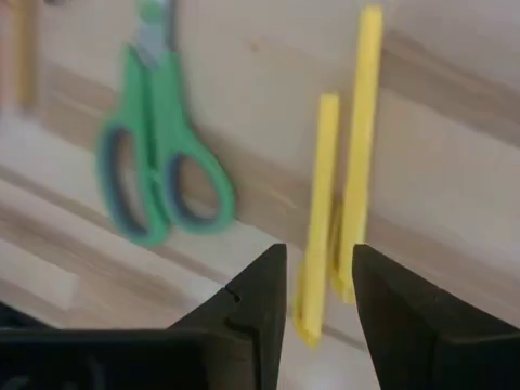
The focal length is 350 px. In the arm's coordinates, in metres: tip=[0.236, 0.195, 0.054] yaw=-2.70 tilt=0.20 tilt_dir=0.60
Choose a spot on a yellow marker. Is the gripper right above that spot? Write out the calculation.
Yellow marker: at (311, 294)
Going straight down, the gripper lands at: (336, 183)
Gap right in the image ≈ -0.010 m
Gap up in the image ≈ -0.062 m
Image right, in the arm's axes = (cos(yaw), sin(yaw)) = (cos(-2.70), sin(-2.70)) = (-0.904, -0.427)
Image up, in the arm's axes = (-sin(yaw), cos(yaw)) = (0.427, -0.904)
Move = gap right × image right + gap up × image up = -0.010 × (-0.904, -0.427) + (-0.062) × (0.427, -0.904) = (-0.017, 0.060) m
New position = tip + move = (0.236, 0.195) + (-0.017, 0.060) = (0.219, 0.255) m
Distance to move = √((-0.017)² + 0.060²) = 0.062 m
Lined up (within 0.02 m)? 0.062 ≥ 0.02, so no
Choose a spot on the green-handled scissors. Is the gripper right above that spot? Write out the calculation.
Green-handled scissors: at (147, 115)
Going straight down, the gripper lands at: (336, 183)
Gap right in the image ≈ -0.094 m
Gap up in the image ≈ 0.030 m
Image right, in the arm's axes = (cos(yaw), sin(yaw)) = (cos(-2.70), sin(-2.70)) = (-0.904, -0.427)
Image up, in the arm's axes = (-sin(yaw), cos(yaw)) = (0.427, -0.904)
Move = gap right × image right + gap up × image up = -0.094 × (-0.904, -0.427) + 0.030 × (0.427, -0.904) = (0.098, 0.013) m
New position = tip + move = (0.236, 0.195) + (0.098, 0.013) = (0.334, 0.208) m
Distance to move = √(0.098² + 0.013²) = 0.099 m
Lined up (within 0.02 m)? 0.099 ≥ 0.02, so no
